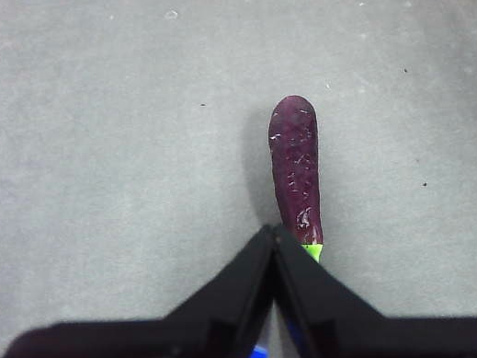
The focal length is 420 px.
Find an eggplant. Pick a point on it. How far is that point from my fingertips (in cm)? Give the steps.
Where the fingertips would meet: at (275, 253), depth ≈ 12.3 cm
Eggplant: at (295, 167), depth ≈ 33.6 cm
Forward = object depth - fingertip depth = 33.6 - 12.3 = 21.3 cm
Right of the fingertips ≈ 1.7 cm
Down from the fingertips ≈ -1.9 cm
Total distance = √(forward² + right² + down²) = √(21.3² + 1.7² + (-1.9)²) = 21.5 cm
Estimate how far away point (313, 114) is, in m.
0.374
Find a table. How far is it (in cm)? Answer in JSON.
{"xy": [110, 116], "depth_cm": 43.2}
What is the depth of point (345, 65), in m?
0.445
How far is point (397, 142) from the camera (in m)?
0.391
